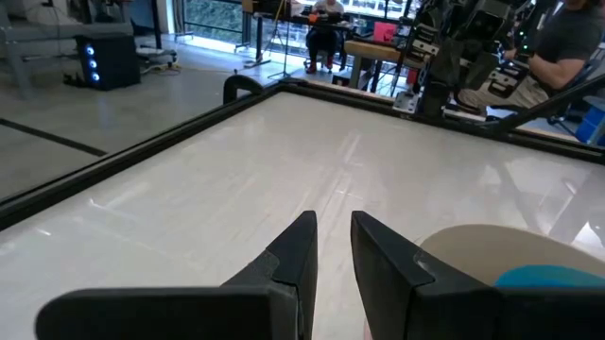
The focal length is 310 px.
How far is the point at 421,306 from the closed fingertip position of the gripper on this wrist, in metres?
0.057

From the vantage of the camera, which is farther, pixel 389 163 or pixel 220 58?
pixel 220 58

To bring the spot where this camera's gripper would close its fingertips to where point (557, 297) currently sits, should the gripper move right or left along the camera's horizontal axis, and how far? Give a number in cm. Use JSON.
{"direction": "right", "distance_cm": 1.9}

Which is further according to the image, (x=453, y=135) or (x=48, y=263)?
(x=453, y=135)

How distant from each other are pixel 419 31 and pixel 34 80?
327.8 centimetres

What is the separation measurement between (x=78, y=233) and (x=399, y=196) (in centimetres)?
34.8

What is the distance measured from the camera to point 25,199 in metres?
0.294

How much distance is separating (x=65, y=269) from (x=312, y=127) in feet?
1.362

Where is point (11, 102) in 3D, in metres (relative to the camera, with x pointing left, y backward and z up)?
(2.103, -2.173, 0.507)

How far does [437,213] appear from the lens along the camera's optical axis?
362mm

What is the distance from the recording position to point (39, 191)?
308 mm

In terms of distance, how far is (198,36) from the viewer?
3.596 meters

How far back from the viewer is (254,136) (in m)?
0.506

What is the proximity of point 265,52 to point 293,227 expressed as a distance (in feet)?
11.866

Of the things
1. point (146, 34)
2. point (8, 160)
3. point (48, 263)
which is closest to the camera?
point (48, 263)

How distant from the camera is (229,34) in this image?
3461 millimetres

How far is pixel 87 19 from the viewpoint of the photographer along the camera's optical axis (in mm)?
2505

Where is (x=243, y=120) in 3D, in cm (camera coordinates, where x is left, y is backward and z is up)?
(11.4, -56.3, 9.7)

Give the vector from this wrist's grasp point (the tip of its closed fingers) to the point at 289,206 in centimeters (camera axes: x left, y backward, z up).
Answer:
(2.8, -23.9, -1.9)

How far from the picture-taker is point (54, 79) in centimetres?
265.5

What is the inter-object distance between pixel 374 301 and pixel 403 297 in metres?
0.020

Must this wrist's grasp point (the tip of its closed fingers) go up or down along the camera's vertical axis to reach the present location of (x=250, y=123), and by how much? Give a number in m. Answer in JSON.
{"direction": "up", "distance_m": 0.109}

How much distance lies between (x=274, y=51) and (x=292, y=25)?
0.347m

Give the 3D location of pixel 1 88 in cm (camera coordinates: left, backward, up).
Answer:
(235.4, -235.3, 65.8)

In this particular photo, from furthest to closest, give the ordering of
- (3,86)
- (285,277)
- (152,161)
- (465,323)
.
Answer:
(3,86)
(152,161)
(285,277)
(465,323)

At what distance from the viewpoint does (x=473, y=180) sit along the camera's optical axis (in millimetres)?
451

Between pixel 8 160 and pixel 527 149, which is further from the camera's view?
pixel 8 160
